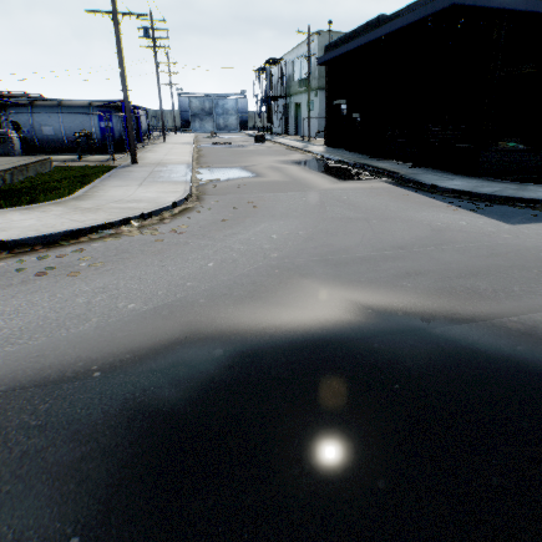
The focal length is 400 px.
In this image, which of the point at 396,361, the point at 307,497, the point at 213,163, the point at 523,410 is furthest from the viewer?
the point at 213,163

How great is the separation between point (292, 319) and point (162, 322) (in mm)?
1456

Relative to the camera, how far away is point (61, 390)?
3.64 metres

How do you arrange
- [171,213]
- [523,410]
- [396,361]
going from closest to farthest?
[523,410] < [396,361] < [171,213]

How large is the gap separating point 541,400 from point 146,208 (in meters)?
8.56

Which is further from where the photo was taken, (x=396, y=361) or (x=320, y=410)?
(x=396, y=361)

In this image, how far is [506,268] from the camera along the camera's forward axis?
5823 millimetres

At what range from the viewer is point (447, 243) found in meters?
7.09

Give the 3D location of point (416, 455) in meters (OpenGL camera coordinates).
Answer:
(1.01, -1.26, -2.69)

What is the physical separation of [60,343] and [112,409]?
54.6 inches

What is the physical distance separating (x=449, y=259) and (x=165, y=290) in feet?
14.5

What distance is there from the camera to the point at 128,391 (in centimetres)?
356

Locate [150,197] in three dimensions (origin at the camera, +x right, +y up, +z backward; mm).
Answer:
(-3116, 1960, -10863)

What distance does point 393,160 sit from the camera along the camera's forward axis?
20.0m

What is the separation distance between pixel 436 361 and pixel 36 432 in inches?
130

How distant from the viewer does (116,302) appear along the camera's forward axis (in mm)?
5261

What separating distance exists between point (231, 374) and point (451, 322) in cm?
252

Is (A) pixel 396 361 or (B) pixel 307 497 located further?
(A) pixel 396 361

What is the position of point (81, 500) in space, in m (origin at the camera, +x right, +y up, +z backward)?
(-1.11, -1.36, -2.61)

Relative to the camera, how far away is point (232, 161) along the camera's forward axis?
2177cm

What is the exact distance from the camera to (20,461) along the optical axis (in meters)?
2.94

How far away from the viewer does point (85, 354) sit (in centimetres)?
415

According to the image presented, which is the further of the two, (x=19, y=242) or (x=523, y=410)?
(x=19, y=242)
